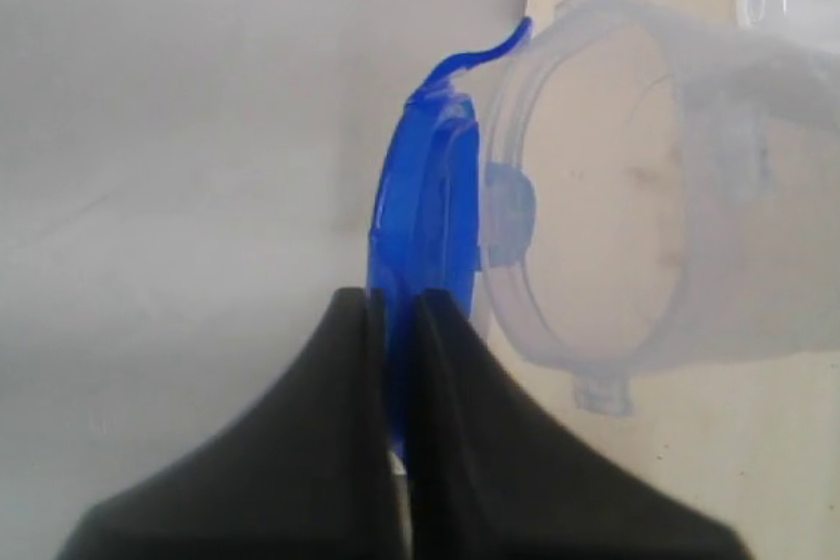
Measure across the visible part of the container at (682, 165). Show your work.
Actual size: about 17.3 cm
Opposite edges: (680, 14), (680, 365)
Size in pixels = 365 - 14 = 351 px
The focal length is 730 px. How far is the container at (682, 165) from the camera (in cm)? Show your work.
Depth = focal length * actual size / size in pixels = 730 * 17.3 / 351 = 36.0 cm
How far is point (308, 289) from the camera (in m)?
0.50
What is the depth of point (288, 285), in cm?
49.3
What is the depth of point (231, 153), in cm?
47.2
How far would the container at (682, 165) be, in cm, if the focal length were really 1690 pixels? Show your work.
Depth = focal length * actual size / size in pixels = 1690 * 17.3 / 351 = 83.3 cm
